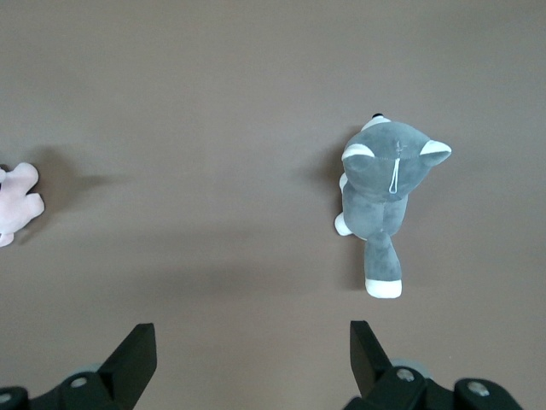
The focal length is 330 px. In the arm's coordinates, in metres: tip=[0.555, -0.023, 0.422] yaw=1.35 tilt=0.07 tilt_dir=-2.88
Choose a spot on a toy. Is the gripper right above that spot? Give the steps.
Toy: pixel (389, 157)
Spot straight below the gripper: (274, 226)
Offset right in the image: about 0.152 m
Offset up in the image: about 0.106 m
Image right, in the arm's axes = (cos(yaw), sin(yaw)) = (cos(1.35), sin(1.35)) = (0.219, 0.976)
Image up, in the arm's axes = (-sin(yaw), cos(yaw)) = (-0.976, 0.219)
Move = offset right * image right + offset up * image up = 0.152 * (0.219, 0.976) + 0.106 * (-0.976, 0.219) = (-0.070, 0.172) m
Goal = tip + move = (0.555, -0.023) + (-0.070, 0.172) = (0.485, 0.149) m
Length of the move = sqrt((-0.070)^2 + 0.172^2) = 0.186 m
Lined up (within 0.02 m)? 0.186 >= 0.02, so no
